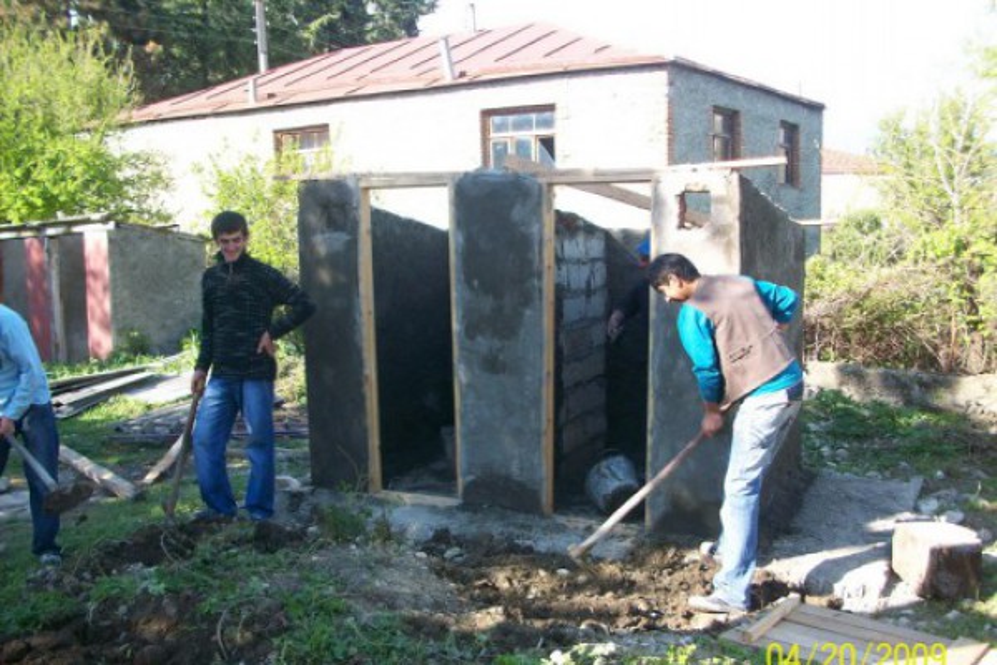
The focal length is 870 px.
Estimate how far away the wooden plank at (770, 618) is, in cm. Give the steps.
Edges: (747, 641), (799, 594)
Real size ≈ 32.9 cm
Size in the image = √((799 − 747)² + (641 − 594)²) = 70 px
Distance from the camera = focal length × real size ÷ size in the image = 870 × 32.9 ÷ 70 = 408.9 cm
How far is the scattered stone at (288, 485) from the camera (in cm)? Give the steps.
Edges: (276, 483), (304, 487)
Real size ≈ 21.7 cm
Size in the image = √((304 − 276)² + (487 − 483)²) = 28 px
Distance from the camera = focal length × real size ÷ size in the image = 870 × 21.7 ÷ 28 = 674.2 cm
